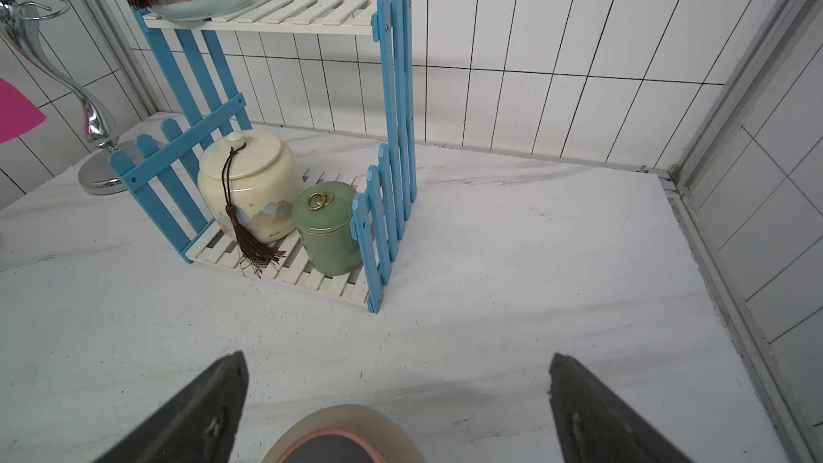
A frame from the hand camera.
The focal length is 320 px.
Operator: In this image, is the green jar seen at (x=322, y=207) less than 190 mm from the tips of the fingers? True or false?
Robot: False.
